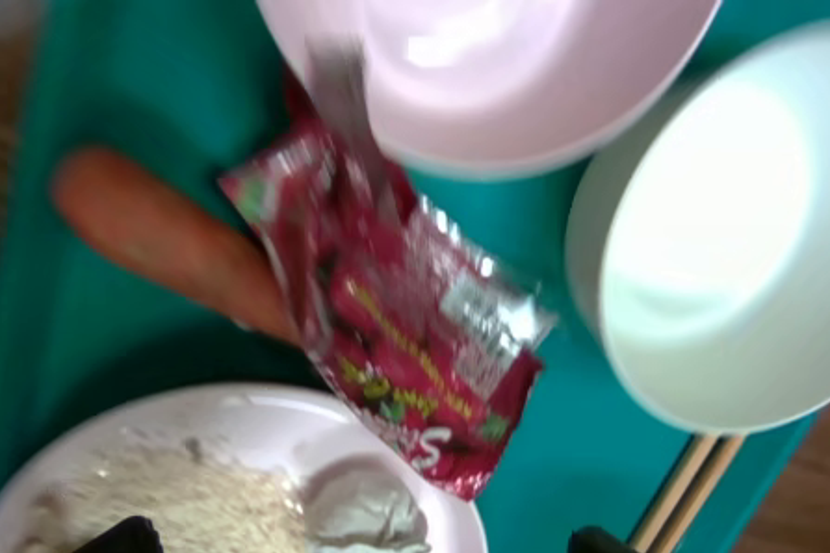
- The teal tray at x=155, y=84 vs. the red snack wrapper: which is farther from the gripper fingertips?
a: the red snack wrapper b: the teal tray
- b
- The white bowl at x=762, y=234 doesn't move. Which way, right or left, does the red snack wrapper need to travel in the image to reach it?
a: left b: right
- b
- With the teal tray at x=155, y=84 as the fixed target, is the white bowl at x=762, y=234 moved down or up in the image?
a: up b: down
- a
